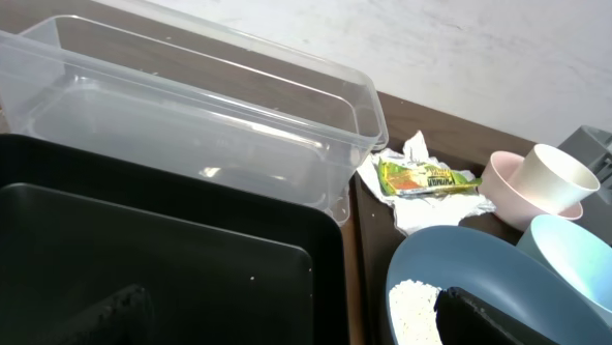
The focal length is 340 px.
Is the light-blue bowl @ column 563, row 247 less or more of a hazard to an arm working on the left side of the view than to one on the right? less
Pulling the blue dish @ column 447, row 257 to centre it in the picture: is the trailing edge its right or left side? right
Suppose you stand behind the camera facing the same way. Which shoulder, left or right, is the blue dish @ column 447, row 257 closer to? right
